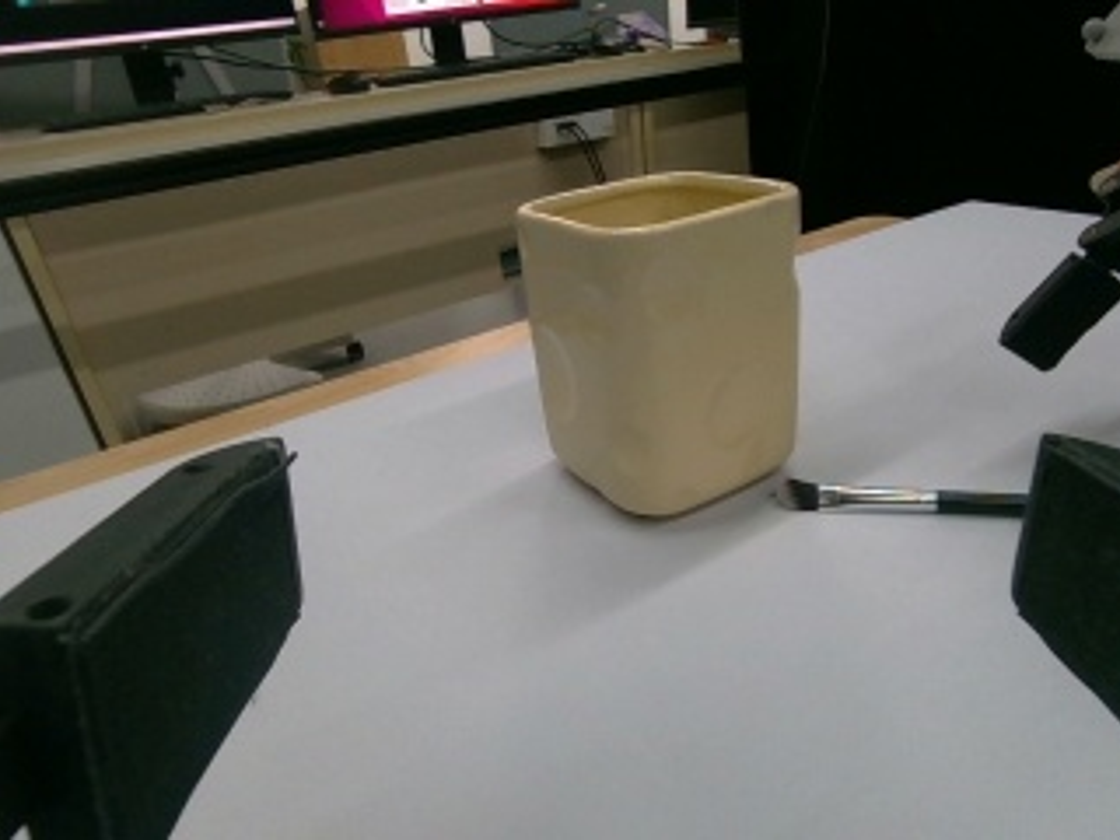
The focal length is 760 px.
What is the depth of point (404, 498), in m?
0.32
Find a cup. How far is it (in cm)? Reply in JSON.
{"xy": [663, 369], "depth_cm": 24.8}
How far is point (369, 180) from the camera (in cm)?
139.3
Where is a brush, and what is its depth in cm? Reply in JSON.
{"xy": [894, 502], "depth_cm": 27.5}
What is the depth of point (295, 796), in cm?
19.2
